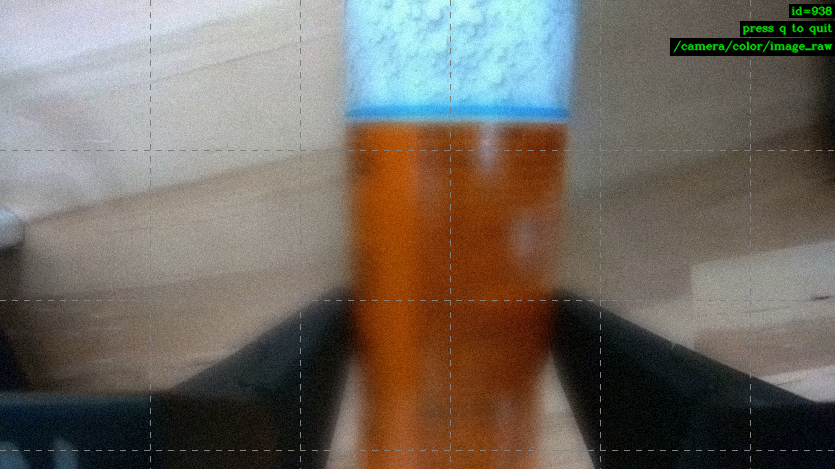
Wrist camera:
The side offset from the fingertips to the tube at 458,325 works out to 0.1in left.
